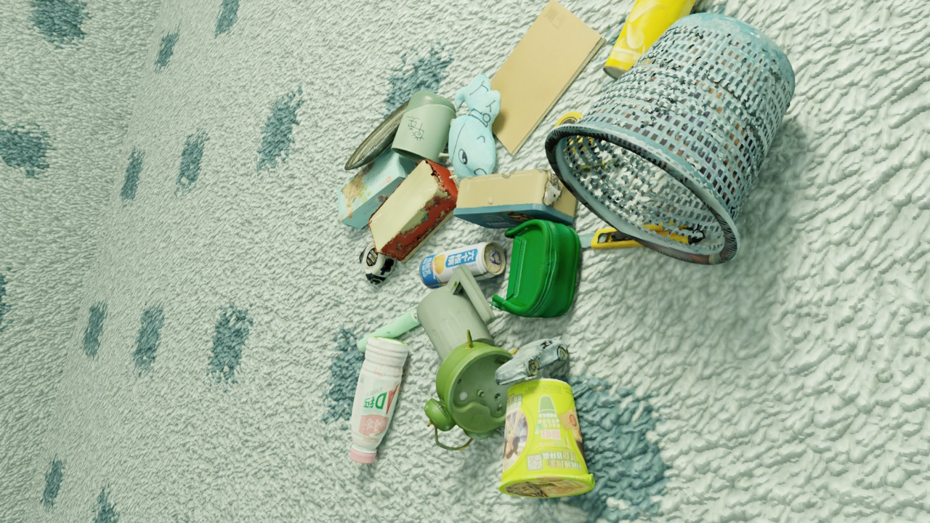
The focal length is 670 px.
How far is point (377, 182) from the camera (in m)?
1.181
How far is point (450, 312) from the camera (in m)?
0.903
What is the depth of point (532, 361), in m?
0.810
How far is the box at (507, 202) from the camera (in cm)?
93.6
